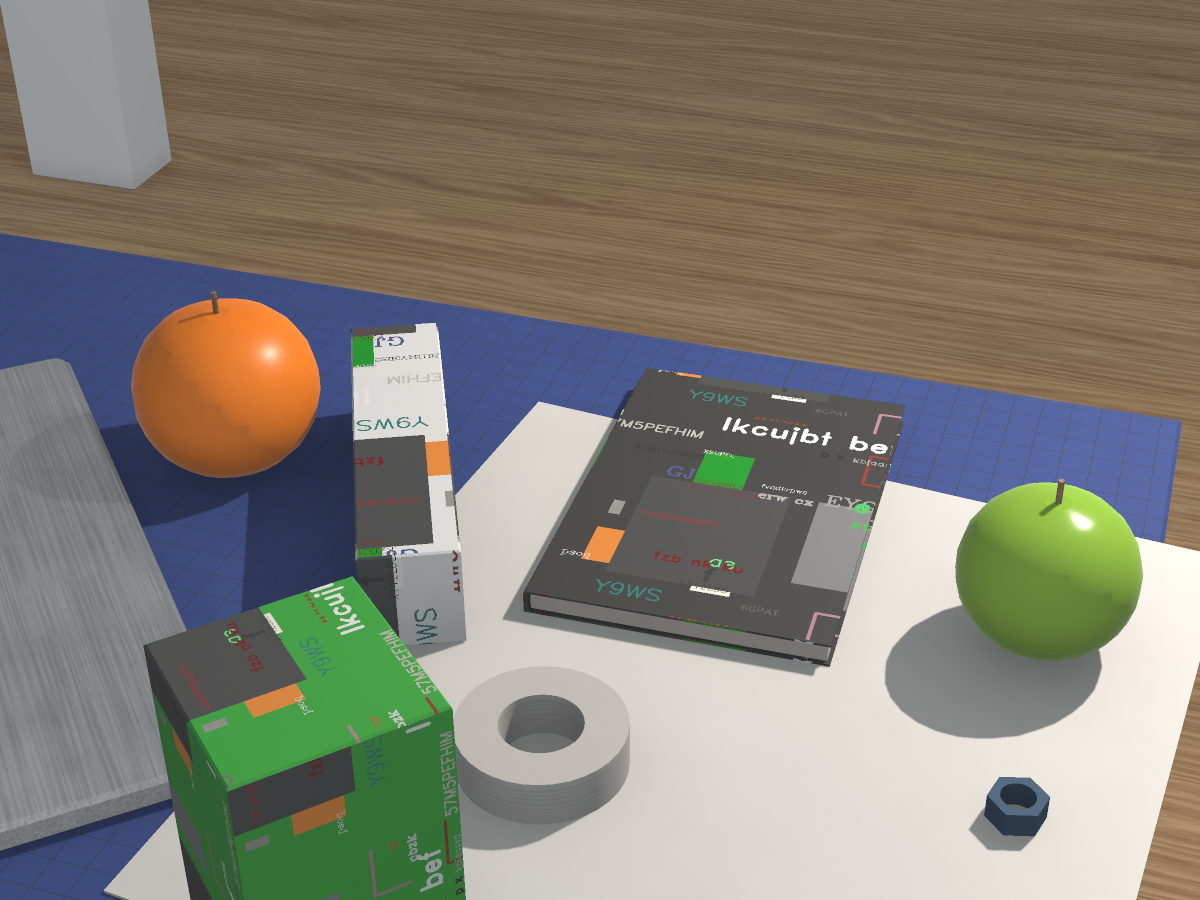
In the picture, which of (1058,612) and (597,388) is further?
(597,388)

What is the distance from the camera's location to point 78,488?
32.28 inches

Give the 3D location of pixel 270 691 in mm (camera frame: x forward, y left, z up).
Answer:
(542, 96, -71)

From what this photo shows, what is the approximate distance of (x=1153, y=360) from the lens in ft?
8.234

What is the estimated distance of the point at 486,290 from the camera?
106.14 inches

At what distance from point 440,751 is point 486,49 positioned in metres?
3.082

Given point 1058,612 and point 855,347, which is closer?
point 1058,612

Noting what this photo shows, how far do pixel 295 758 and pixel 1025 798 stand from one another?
0.921 ft

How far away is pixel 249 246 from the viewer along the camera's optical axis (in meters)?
2.822

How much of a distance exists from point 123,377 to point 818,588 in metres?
0.380

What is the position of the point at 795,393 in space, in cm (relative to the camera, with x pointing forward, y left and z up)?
(88.4, -9.3, 2.7)

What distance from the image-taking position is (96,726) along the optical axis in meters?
0.688

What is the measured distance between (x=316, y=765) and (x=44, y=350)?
0.496m

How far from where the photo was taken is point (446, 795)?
1.811 feet

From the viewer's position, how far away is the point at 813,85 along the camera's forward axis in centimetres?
333.6

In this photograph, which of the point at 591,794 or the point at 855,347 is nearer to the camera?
the point at 591,794

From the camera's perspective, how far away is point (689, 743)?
0.695 m
